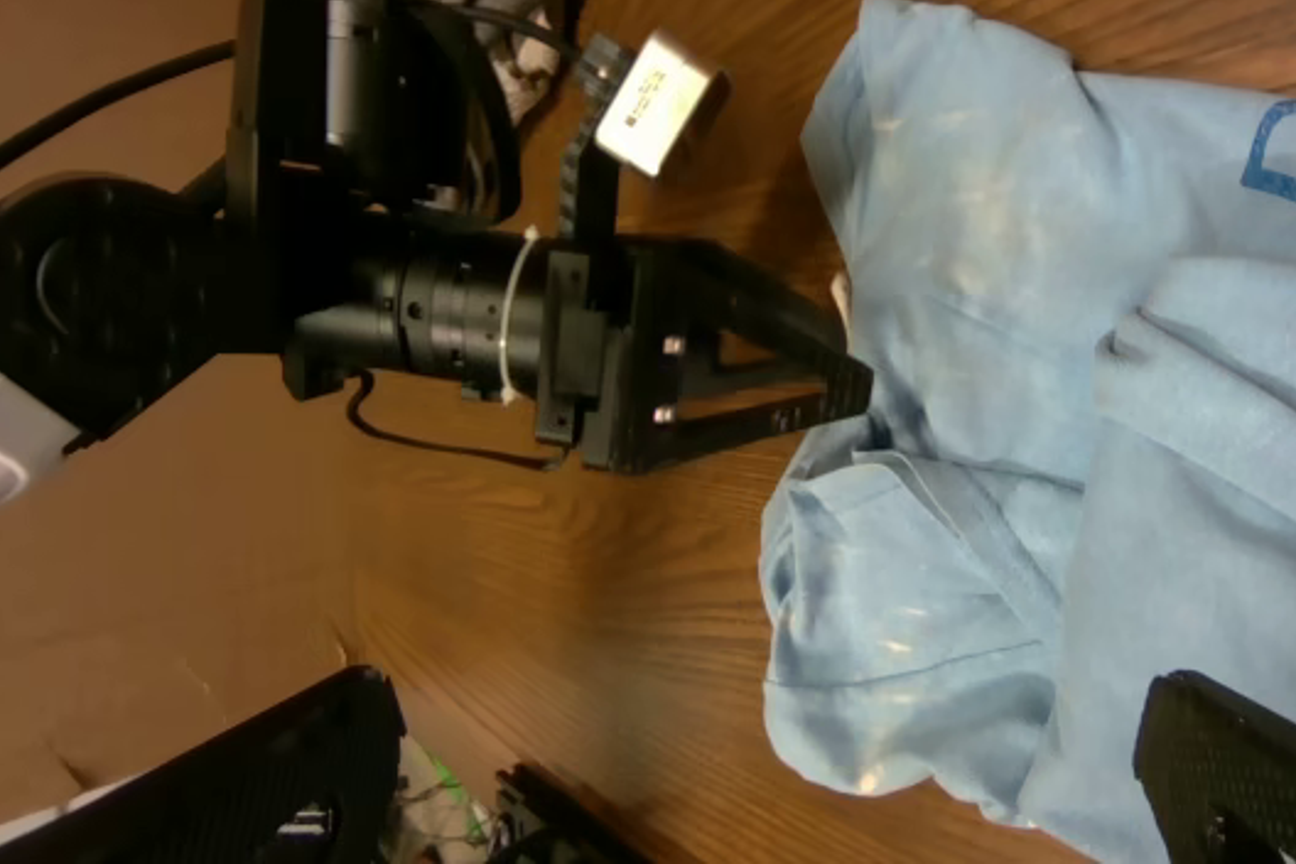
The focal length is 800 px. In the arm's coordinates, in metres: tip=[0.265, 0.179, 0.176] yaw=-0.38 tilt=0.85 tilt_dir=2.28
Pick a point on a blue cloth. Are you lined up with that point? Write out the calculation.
Blue cloth: at (1199, 460)
Spot straight below the gripper: (1181, 536)
Gap right in the picture ~ 0.003 m
Gap up in the picture ~ 0.019 m
Picture right, in the arm's axes = (cos(yaw), sin(yaw)) = (cos(-0.38), sin(-0.38)) = (0.929, -0.371)
Picture up, in the arm's axes = (-sin(yaw), cos(yaw)) = (0.371, 0.929)
Move = gap right * picture right + gap up * picture up = 0.003 * (0.929, -0.371) + 0.019 * (0.371, 0.929) = (0.010, 0.017) m
Goal = tip + move = (0.265, 0.179) + (0.010, 0.017) = (0.275, 0.196) m
Distance to move = sqrt(0.010**2 + 0.017**2) = 0.01972 m
Lined up (within 0.02 m)? 0.01972 < 0.02, so yes
